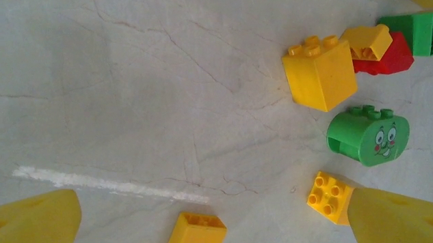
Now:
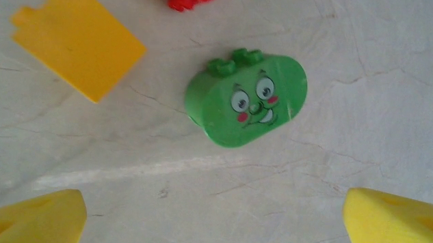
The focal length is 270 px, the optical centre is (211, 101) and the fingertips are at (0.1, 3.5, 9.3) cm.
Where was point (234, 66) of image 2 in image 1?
[380, 115]
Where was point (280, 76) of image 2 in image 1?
[399, 129]
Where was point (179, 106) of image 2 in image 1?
[325, 130]
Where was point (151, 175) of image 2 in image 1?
[293, 173]
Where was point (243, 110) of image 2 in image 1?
[379, 144]
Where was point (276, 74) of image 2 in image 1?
[398, 128]
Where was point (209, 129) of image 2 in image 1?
[361, 150]
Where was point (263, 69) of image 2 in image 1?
[394, 122]
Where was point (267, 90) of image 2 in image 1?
[392, 135]
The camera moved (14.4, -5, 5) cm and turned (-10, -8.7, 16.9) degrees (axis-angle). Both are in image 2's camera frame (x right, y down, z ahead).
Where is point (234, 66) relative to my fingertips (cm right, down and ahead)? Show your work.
Same point in image 1: (380, 115)
Lens distortion: small
With the camera's turn undone = (380, 115) rotated by (10, 8.7, -16.9) degrees = (437, 3)
Shift in x = 437 - 234 = 203 px
Pixels from centre = 437 - 211 = 226 px
Depth = (focal length * move right - pixels from centre * move ahead) / shift = (270 * 14.4 - 226 * 5) / 203 = (3888 - 1130) / 203 = 2758 / 203 = 13.6 cm
Right of the camera = (x - centre x) * depth / focal length = (234 - 211) * 13.6 / 270 = 1.2 cm
Down from the camera = (y - centre y) * depth / focal length = (66 - 101) * 13.6 / 270 = -1.8 cm
Offset = (right, down, depth) - fingertips = (1.2, -1.8, 13.6) - (0.1, 3.5, 9.3) = (1.1, -5.3, 4.3) cm
Between the fingers? no
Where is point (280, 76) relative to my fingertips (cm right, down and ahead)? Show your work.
Same point in image 1: (399, 129)
Lens distortion: small
With the camera's turn undone = (399, 129) rotated by (10, 8.7, -16.9) degrees = (464, 12)
Shift in x = 464 - 280 = 184 px
Pixels from centre = 464 - 211 = 253 px
Depth = (focal length * move right - pixels from centre * move ahead) / shift = (270 * 14.4 - 253 * 5) / 184 = (3888 - 1265) / 184 = 2623 / 184 = 14.3 cm
Right of the camera = (x - centre x) * depth / focal length = (280 - 211) * 14.3 / 270 = 3.7 cm
Down from the camera = (y - centre y) * depth / focal length = (76 - 101) * 14.3 / 270 = -1.3 cm
Offset = (right, down, depth) - fingertips = (3.7, -1.3, 14.3) - (0.1, 3.5, 9.3) = (3.6, -4.8, 5.0) cm
Between the fingers? no
